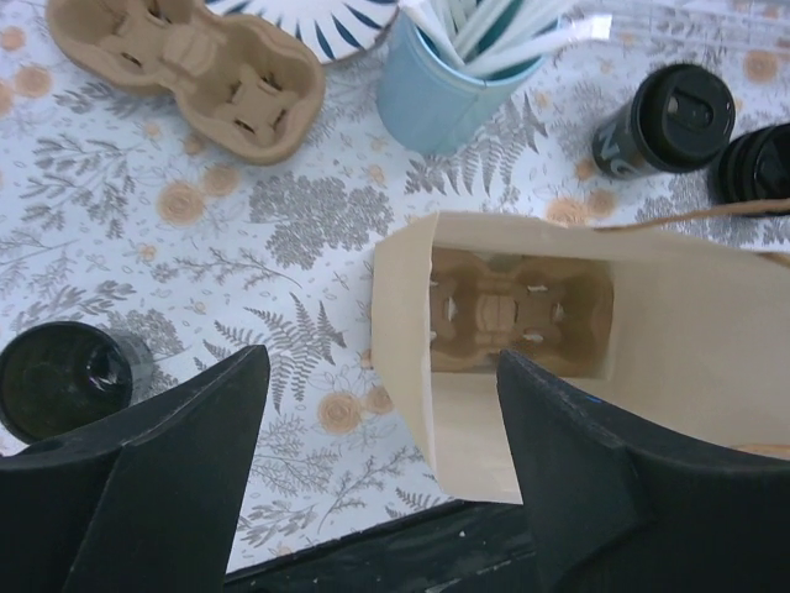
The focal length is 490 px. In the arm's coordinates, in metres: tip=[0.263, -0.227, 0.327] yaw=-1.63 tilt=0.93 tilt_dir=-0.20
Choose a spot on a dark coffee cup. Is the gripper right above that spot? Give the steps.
Dark coffee cup: at (673, 129)
Going straight down, the gripper lands at: (326, 334)
Gap right in the image ≈ 0.266 m
Gap up in the image ≈ 0.165 m
Image right, in the arm's axes = (cos(yaw), sin(yaw)) = (cos(-1.63), sin(-1.63)) = (-0.059, -0.998)
Image up, in the arm's axes = (-sin(yaw), cos(yaw)) = (0.998, -0.059)
Move = gap right * image right + gap up * image up = 0.266 * (-0.059, -0.998) + 0.165 * (0.998, -0.059) = (0.149, -0.275) m
Goal = tip + move = (0.263, -0.227) + (0.149, -0.275) = (0.412, -0.502) m
Distance to move = sqrt(0.149^2 + (-0.275)^2) = 0.313 m
Lined up (within 0.02 m)? 0.313 >= 0.02, so no
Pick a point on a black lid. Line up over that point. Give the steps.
Black lid: at (689, 104)
Going straight down, the gripper lands at: (326, 334)
Gap right in the image ≈ 0.281 m
Gap up in the image ≈ 0.186 m
Image right, in the arm's axes = (cos(yaw), sin(yaw)) = (cos(-1.63), sin(-1.63)) = (-0.059, -0.998)
Image up, in the arm's axes = (-sin(yaw), cos(yaw)) = (0.998, -0.059)
Move = gap right * image right + gap up * image up = 0.281 * (-0.059, -0.998) + 0.186 * (0.998, -0.059) = (0.169, -0.291) m
Goal = tip + move = (0.263, -0.227) + (0.169, -0.291) = (0.432, -0.518) m
Distance to move = sqrt(0.169^2 + (-0.291)^2) = 0.337 m
Lined up before moving (within 0.02 m)? 0.337 >= 0.02, so no
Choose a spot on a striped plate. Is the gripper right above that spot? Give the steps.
Striped plate: at (338, 30)
Going straight down, the gripper lands at: (326, 334)
Gap right in the image ≈ 0.008 m
Gap up in the image ≈ 0.278 m
Image right, in the arm's axes = (cos(yaw), sin(yaw)) = (cos(-1.63), sin(-1.63)) = (-0.059, -0.998)
Image up, in the arm's axes = (-sin(yaw), cos(yaw)) = (0.998, -0.059)
Move = gap right * image right + gap up * image up = 0.008 * (-0.059, -0.998) + 0.278 * (0.998, -0.059) = (0.277, -0.024) m
Goal = tip + move = (0.263, -0.227) + (0.277, -0.024) = (0.540, -0.251) m
Distance to move = sqrt(0.277^2 + (-0.024)^2) = 0.278 m
Lined up (within 0.02 m)? 0.278 >= 0.02, so no
